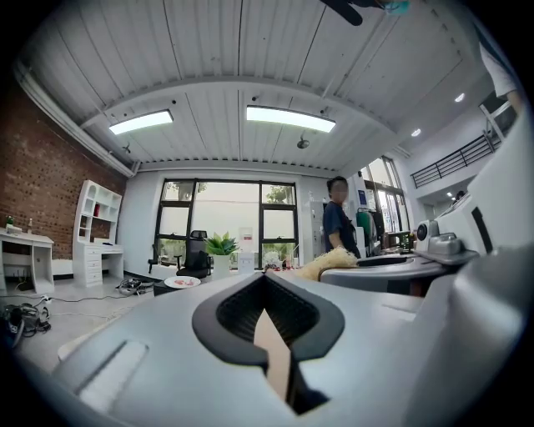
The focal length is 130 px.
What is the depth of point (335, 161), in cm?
281.1
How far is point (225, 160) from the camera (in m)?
2.83
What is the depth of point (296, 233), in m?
3.04
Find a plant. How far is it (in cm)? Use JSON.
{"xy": [218, 245], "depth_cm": 49.7}
